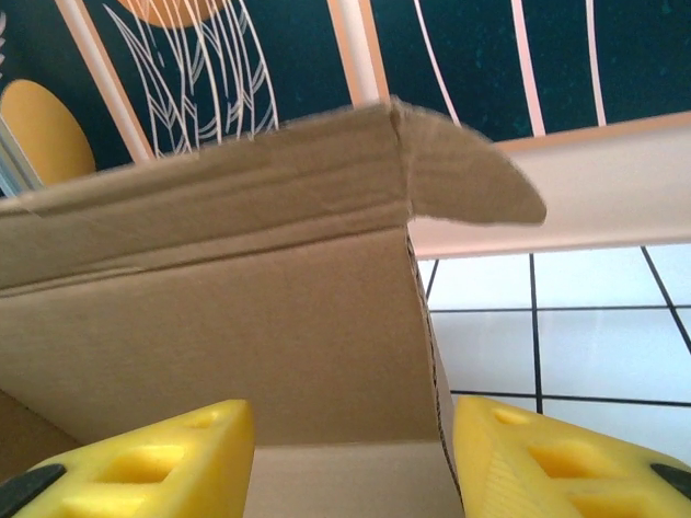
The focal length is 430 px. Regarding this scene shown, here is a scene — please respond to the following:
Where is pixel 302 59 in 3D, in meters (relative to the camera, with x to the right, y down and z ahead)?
(-0.047, -0.219, 0.474)

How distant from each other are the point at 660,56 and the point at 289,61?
0.354 m

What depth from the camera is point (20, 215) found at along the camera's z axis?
0.149m

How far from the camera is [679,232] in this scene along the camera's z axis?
16.97 inches

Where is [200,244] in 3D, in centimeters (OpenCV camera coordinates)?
(-5.3, -0.5, 15.8)

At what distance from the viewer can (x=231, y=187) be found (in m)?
0.132

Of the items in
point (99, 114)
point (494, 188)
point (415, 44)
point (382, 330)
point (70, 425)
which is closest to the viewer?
point (494, 188)

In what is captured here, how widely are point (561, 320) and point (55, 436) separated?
1.276 feet

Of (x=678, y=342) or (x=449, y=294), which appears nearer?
(x=678, y=342)

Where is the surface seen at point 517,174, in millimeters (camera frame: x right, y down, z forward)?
(44, -22, 112)

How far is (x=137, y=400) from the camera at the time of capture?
9.83 inches

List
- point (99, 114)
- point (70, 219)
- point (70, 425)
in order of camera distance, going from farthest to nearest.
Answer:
point (99, 114)
point (70, 425)
point (70, 219)

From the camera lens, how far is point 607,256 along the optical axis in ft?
1.365

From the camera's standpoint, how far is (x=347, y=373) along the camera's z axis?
208 millimetres

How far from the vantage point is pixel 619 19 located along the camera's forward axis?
37.0cm

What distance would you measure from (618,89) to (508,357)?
26.9 centimetres

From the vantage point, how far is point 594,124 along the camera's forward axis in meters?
0.414

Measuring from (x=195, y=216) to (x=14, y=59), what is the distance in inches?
26.61

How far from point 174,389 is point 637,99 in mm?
450

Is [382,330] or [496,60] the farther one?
[496,60]

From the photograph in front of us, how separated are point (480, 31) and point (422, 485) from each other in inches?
15.33

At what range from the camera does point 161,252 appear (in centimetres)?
16.2

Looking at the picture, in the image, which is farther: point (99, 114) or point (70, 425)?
point (99, 114)
